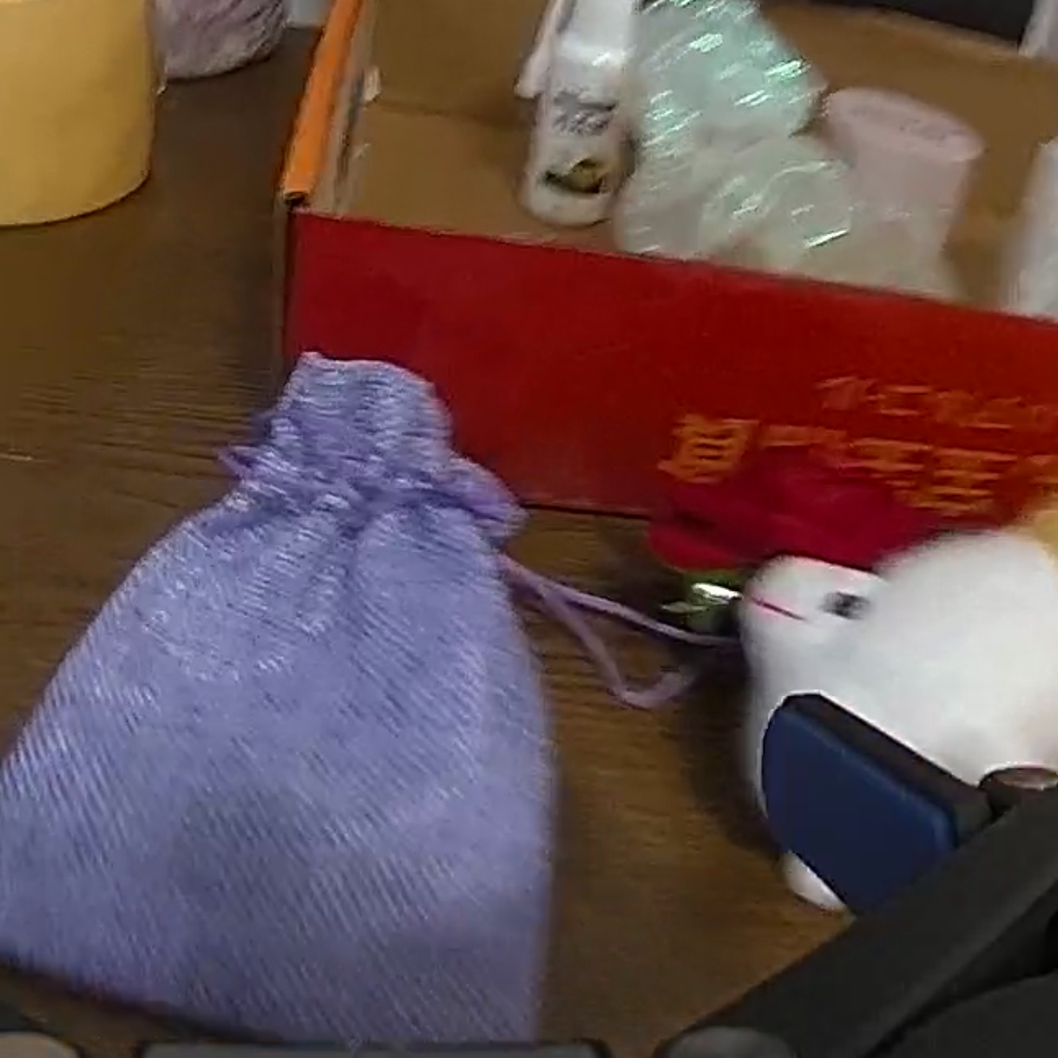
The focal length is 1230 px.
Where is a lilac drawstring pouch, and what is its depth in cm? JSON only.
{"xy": [274, 796], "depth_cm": 19.2}
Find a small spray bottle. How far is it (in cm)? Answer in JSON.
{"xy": [583, 49], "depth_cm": 35.8}
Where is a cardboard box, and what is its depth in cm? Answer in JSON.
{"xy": [601, 375], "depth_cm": 25.3}
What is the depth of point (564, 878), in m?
0.203
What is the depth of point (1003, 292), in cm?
36.9
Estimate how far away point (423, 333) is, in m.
0.249
